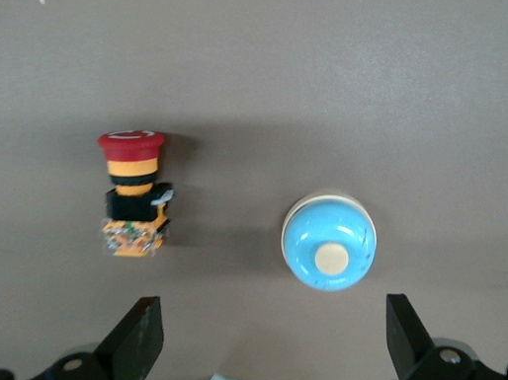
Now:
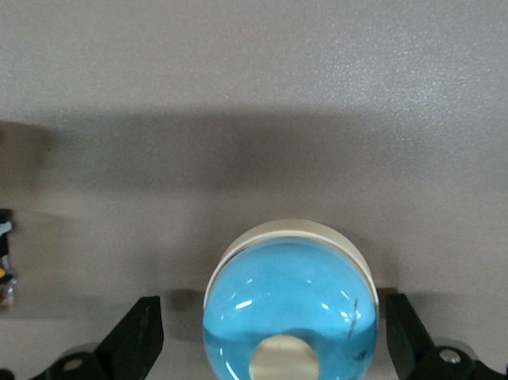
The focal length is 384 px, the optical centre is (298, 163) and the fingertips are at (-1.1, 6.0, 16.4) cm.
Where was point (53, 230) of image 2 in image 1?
[193, 195]
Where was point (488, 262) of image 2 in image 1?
[435, 216]
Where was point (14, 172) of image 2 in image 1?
[174, 162]
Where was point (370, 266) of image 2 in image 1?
[371, 216]
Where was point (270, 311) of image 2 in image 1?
[323, 232]
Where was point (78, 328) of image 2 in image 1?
[204, 251]
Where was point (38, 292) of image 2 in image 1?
[181, 231]
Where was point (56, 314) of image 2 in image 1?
[191, 243]
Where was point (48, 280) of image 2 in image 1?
[188, 224]
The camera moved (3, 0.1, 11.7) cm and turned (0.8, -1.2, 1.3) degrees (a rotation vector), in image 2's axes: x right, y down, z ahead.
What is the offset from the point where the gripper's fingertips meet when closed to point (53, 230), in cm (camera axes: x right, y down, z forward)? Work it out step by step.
Same point in image 1: (193, 195)
Lens distortion: small
Corrected for the turn = (193, 195) rotated by (-0.8, 1.2, -1.3) degrees = (202, 202)
Shift in x = 202 - 53 = 149 px
Pixels from centre = 202 - 298 = -96 px
Depth = (focal length · move right - pixels from centre · move ahead) / shift = (384 · 3 - (-96) · 11.7) / 149 = (1152 - (-1123.2)) / 149 = 2275.2 / 149 = 15.3 cm
Right of the camera = (x - centre x) · depth / focal length = (53 - 298) · 15.3 / 384 = -9.8 cm
Down from the camera = (y - centre y) · depth / focal length = (230 - 163) · 15.3 / 384 = 2.7 cm
Offset = (right, down, depth) - fingertips = (-9.8, 2.7, 15.3) - (-1.1, 6.0, 16.4) = (-8.7, -3.3, -1.1) cm
Is that point where the fingertips would close? no
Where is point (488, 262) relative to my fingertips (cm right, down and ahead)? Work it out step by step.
Same point in image 1: (435, 216)
Lens distortion: small
Corrected for the turn = (435, 216) rotated by (-0.8, 1.2, -1.3) degrees = (446, 219)
Shift in y = 219 - 262 = -43 px
Pixels from centre = 219 - 163 = 56 px
Depth = (focal length · move down - pixels from centre · move ahead) / shift = (384 · 0.1 - 56 · 11.7) / (-43) = (38.4 - 655.2) / (-43) = -616.8 / (-43) = 14.3 cm
Right of the camera = (x - centre x) · depth / focal length = (488 - 298) · 14.3 / 384 = 7.1 cm
Down from the camera = (y - centre y) · depth / focal length = (262 - 163) · 14.3 / 384 = 3.7 cm
Offset = (right, down, depth) - fingertips = (7.1, 3.7, 14.3) - (-1.1, 6.0, 16.4) = (8.2, -2.3, -2.1) cm
Is that point where the fingertips would close? no
